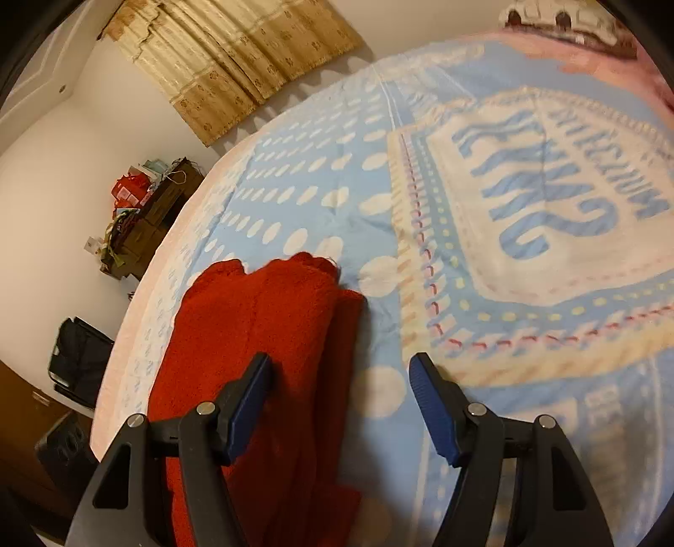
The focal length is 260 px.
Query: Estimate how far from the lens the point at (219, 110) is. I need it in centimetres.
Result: 155.1cm.
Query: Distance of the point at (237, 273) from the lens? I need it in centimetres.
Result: Its depth is about 22.8cm.
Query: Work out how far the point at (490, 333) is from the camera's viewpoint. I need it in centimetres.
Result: 11.2cm or so.
